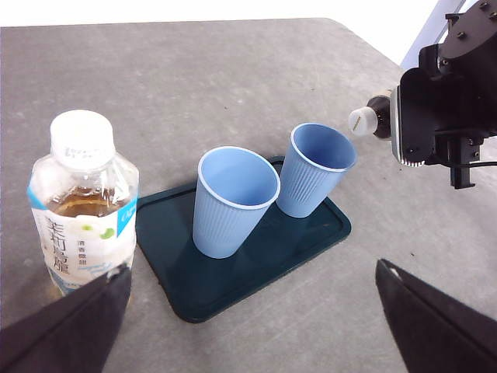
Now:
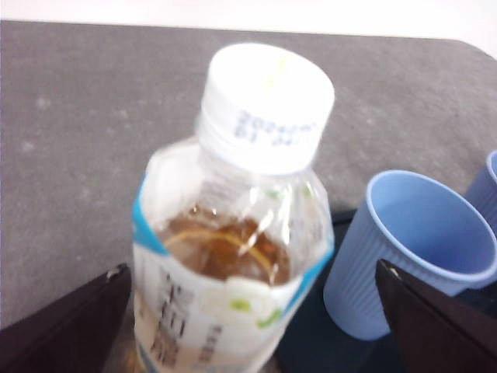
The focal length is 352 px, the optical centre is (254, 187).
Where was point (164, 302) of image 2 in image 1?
[52, 234]
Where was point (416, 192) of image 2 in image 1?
[239, 159]
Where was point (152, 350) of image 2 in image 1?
[55, 266]
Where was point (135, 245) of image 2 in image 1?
[32, 209]
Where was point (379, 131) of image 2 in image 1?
[247, 109]
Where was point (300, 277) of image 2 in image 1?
[116, 211]
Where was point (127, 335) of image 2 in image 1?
[47, 279]
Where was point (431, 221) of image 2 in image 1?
[251, 176]
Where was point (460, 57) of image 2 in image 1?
[325, 35]
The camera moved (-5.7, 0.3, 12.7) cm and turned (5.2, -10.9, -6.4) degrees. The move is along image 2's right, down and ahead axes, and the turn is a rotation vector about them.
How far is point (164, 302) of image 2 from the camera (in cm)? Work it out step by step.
Match in image 1: (52, 234)
Lens distortion: small
Without the rotation = (52, 234) rotated by (-5.2, 10.9, 6.4) degrees = (126, 244)
Disparity in y = 244 - 302 = -58 px
Pixels from centre = 244 - 187 = 57 px
Depth = (focal length · move down - pixels from centre · move ahead) / disparity = (352 · 0.3 - 57 · 12.7) / (-58) = (105.6 - 723.9) / (-58) = -618.3 / (-58) = 10.7 cm
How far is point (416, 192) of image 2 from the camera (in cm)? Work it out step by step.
Match in image 1: (239, 159)
Lens distortion: small
Without the rotation = (239, 159) rotated by (-5.2, 10.9, 6.4) degrees = (308, 193)
Disparity in x = 308 - 416 = -108 px
Pixels from centre = 308 - 254 = 54 px
Depth = (focal length · move right - pixels from centre · move ahead) / disparity = (352 · (-5.7) - 54 · 12.7) / (-108) = (-2006.4 - 685.8) / (-108) = -2692.2 / (-108) = 24.9 cm
